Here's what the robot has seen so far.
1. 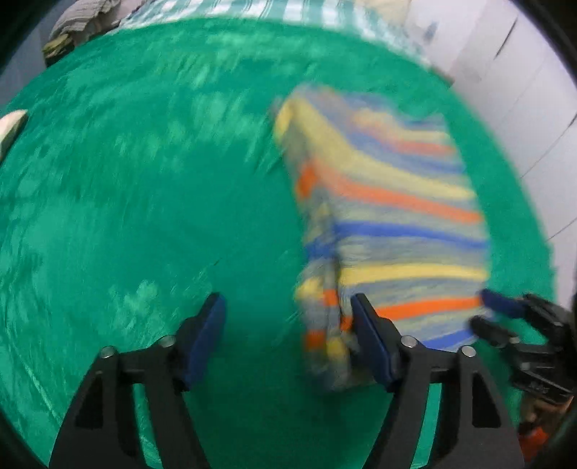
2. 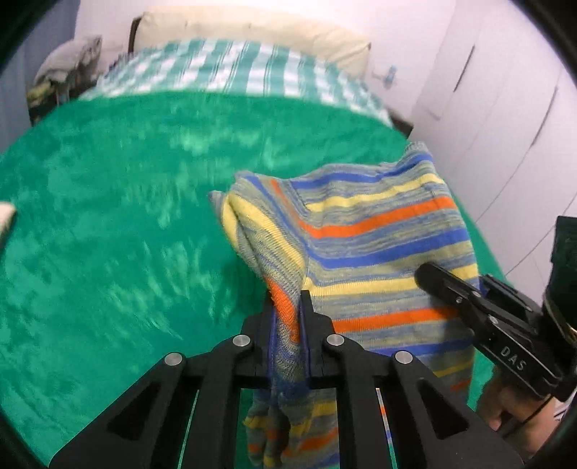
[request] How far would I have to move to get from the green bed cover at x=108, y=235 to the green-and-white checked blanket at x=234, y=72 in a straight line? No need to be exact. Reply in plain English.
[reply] Roughly 41 inches.
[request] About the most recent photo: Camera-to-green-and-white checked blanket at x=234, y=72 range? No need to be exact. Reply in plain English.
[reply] About 33 inches.
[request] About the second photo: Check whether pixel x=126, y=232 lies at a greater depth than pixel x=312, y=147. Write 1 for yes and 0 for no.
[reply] 0
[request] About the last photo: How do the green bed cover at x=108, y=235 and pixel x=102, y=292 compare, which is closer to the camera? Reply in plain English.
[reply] Looks like pixel x=102, y=292.
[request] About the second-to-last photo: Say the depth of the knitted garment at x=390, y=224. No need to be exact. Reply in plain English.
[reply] Looks like 5 inches.
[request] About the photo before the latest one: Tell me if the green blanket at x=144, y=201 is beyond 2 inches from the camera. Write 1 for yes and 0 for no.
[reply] 1
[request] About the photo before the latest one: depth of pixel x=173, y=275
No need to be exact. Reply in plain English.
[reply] I'd say 4 inches.
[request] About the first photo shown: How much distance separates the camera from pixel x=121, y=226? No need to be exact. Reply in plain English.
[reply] The depth is 4 inches.
